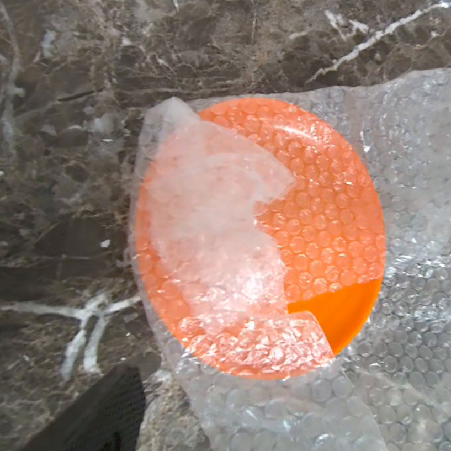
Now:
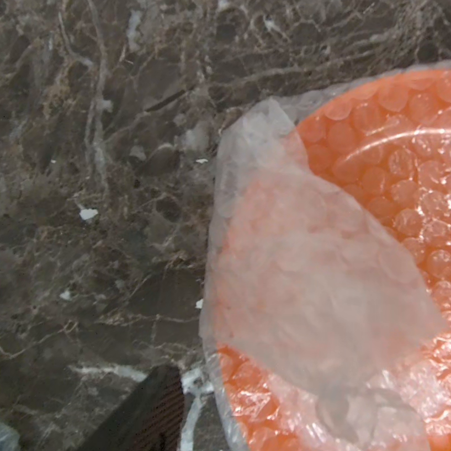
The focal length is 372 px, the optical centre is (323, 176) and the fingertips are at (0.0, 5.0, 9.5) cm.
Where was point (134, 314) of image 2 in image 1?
[39, 256]
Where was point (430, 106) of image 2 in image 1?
[267, 113]
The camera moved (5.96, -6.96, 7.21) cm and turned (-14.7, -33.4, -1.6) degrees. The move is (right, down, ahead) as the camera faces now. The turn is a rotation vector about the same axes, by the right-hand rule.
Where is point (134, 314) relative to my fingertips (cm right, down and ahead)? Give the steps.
Match in image 1: (39, 256)
Lens distortion: small
Without the rotation = (39, 256) rotated by (14.7, 33.4, 1.6) degrees = (300, 147)
Disparity in y = 147 - 314 = -167 px
Pixels from centre = 147 - 176 = -29 px
Depth = (focal length · move down - pixels from centre · move ahead) / disparity = (372 · (-6.96) - (-29) · 7.21) / (-167) = (-2589.12 - (-209.09)) / (-167) = -2380.03 / (-167) = 14.3 cm
Right of the camera ≈ -7.3 cm
Down from the camera ≈ 5.0 cm
From the fingertips = (right, down, depth) - fingertips = (-7.3, 5.0, 14.3) - (0.0, 5.0, 9.5) = (-7.3, 0.0, 4.8) cm
Between the fingers? no
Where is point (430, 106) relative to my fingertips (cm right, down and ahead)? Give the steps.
Match in image 1: (267, 113)
Lens distortion: small
Without the rotation = (267, 113) rotated by (14.7, 33.4, 1.6) degrees = (506, -5)
Disparity in y = -5 - 106 = -111 px
Pixels from centre = -5 - 176 = -181 px
Depth = (focal length · move down - pixels from centre · move ahead) / disparity = (372 · (-6.96) - (-181) · 7.21) / (-111) = (-2589.12 - (-1305.01)) / (-111) = -1284.11 / (-111) = 11.6 cm
Right of the camera ≈ 3.3 cm
Down from the camera ≈ -2.0 cm
From the fingertips = (right, down, depth) - fingertips = (3.3, -2.0, 11.6) - (0.0, 5.0, 9.5) = (3.3, -7.0, 2.1) cm
Between the fingers? no
